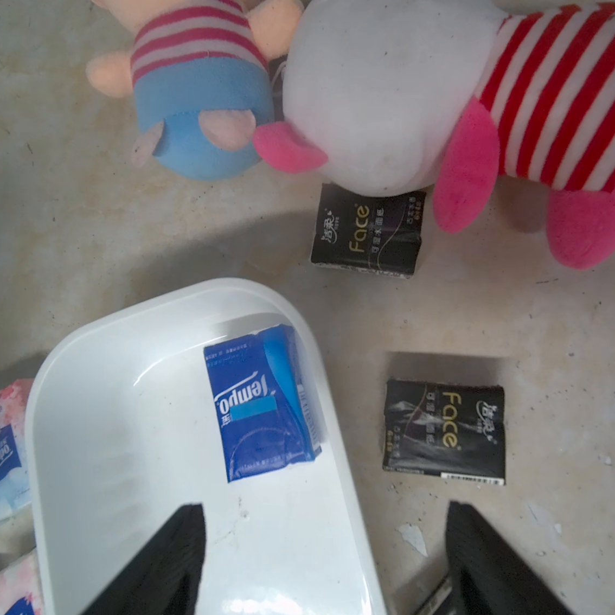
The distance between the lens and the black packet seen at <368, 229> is 21.1 centimetres.
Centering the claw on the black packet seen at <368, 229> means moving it 3.3 centimetres to the right and 3.7 centimetres up.
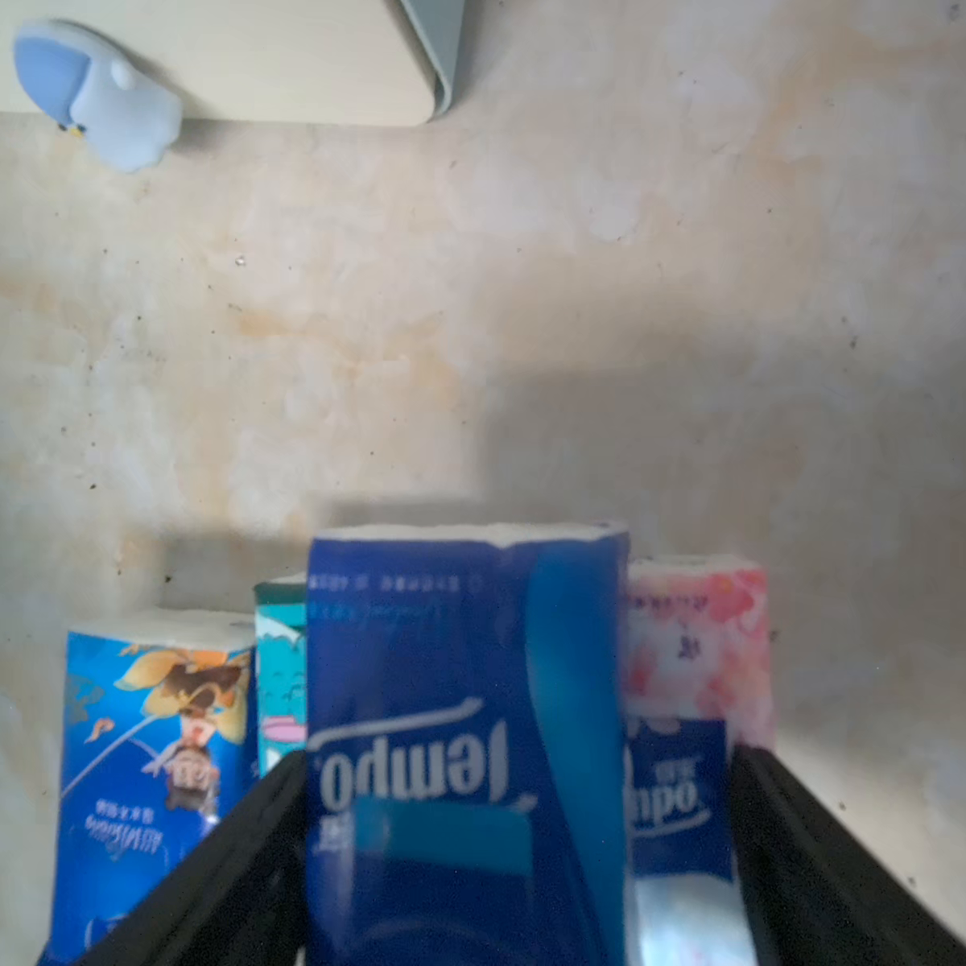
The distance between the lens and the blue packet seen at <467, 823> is 6.9 centimetres.
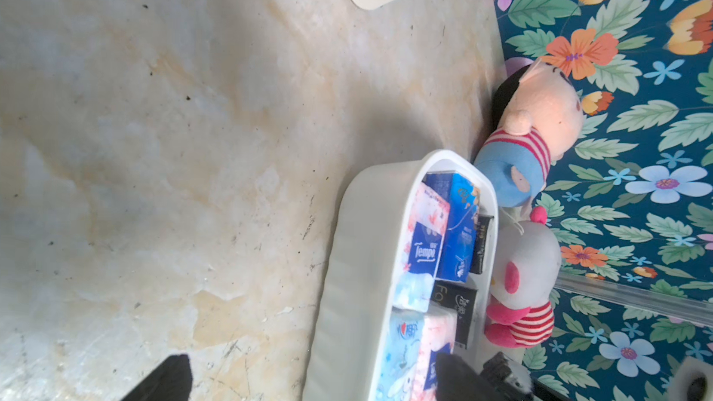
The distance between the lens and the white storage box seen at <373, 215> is 18.1 centimetres.
